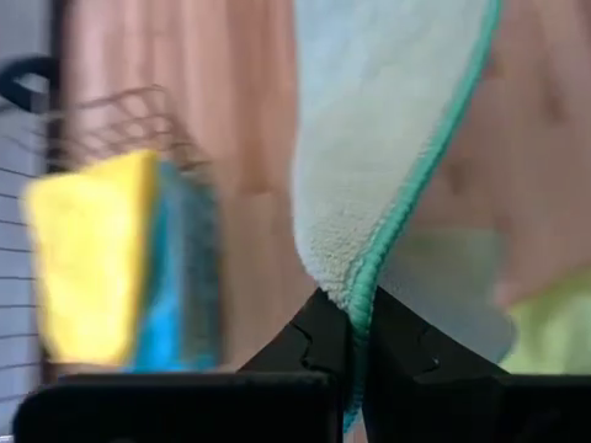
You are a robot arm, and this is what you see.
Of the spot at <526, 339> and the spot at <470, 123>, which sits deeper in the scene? the spot at <470, 123>
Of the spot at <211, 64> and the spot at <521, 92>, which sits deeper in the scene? the spot at <211, 64>
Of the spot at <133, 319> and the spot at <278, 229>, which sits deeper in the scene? the spot at <278, 229>
